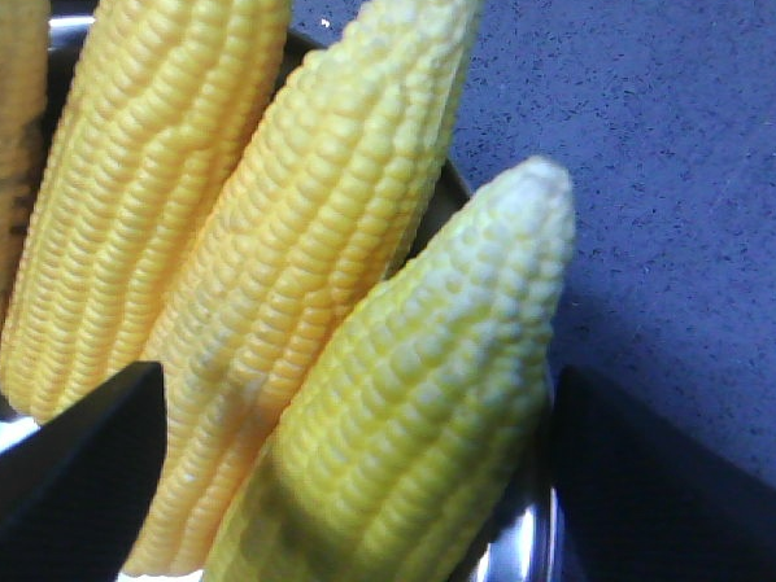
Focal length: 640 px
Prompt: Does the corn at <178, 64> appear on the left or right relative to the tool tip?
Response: Left.

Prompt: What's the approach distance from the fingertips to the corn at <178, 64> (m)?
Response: 0.041 metres.

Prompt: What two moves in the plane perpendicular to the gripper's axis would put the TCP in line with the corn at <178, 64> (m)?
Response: 0.040 metres left and 0.059 metres up.

